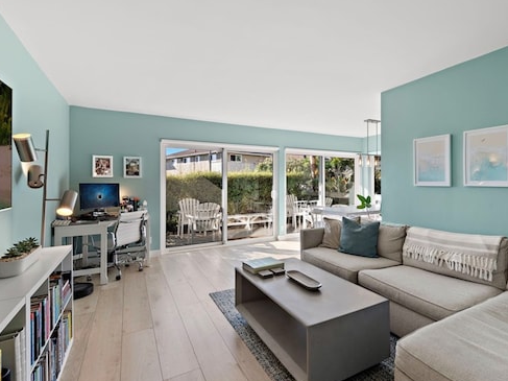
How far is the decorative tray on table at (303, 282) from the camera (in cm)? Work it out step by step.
Endpoints: (286, 271), (320, 289)
Physical size ~ 30.5 cm
Apparent size = sqrt((320 - 286)**2 + (289 - 271)**2) = 38 px
Focal length ~ 270 px
Depth = focal length * physical size / apparent size = 270 * 30.5 / 38 = 216.7 cm
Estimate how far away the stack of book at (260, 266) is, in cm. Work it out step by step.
Endpoints: (243, 268), (283, 262)
Physical size ~ 37.1 cm
Apparent size = sqrt((283 - 243)**2 + (268 - 262)**2) = 40 px
Depth = focal length * physical size / apparent size = 270 * 37.1 / 40 = 250.4 cm
